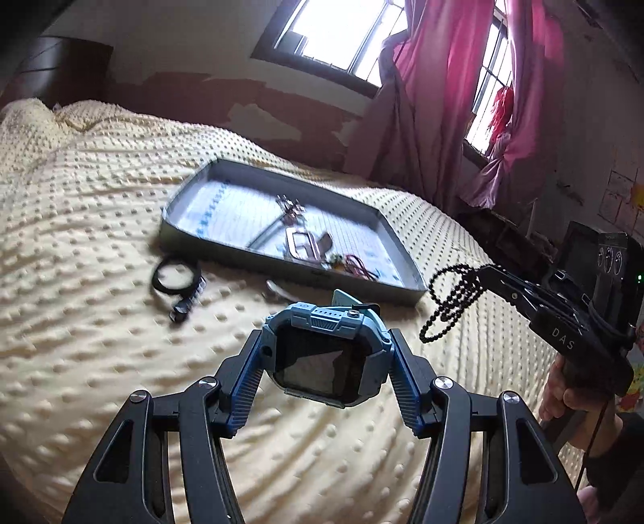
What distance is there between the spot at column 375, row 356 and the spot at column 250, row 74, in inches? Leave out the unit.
50.0
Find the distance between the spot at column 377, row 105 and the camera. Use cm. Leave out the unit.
97.3
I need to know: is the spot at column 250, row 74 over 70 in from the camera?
nope
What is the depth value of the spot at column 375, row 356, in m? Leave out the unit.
0.092
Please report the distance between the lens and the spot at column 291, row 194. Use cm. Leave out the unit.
44.1
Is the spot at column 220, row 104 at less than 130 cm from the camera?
yep
